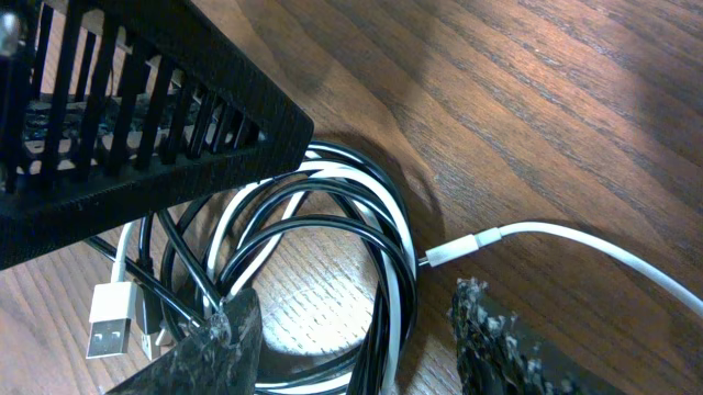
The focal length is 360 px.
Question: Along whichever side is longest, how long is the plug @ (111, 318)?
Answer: ~2.7 centimeters

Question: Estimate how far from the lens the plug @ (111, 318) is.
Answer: ~13.4 centimeters

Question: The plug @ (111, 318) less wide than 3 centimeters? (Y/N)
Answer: Y

